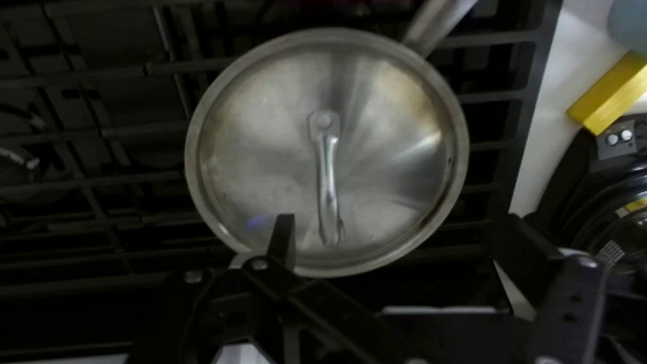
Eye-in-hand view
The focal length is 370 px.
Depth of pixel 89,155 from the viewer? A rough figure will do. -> Approximately 0.37 meters.
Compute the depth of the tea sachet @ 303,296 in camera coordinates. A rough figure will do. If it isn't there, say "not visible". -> not visible
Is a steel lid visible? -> yes
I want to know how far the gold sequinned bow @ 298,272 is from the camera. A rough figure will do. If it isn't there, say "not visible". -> not visible
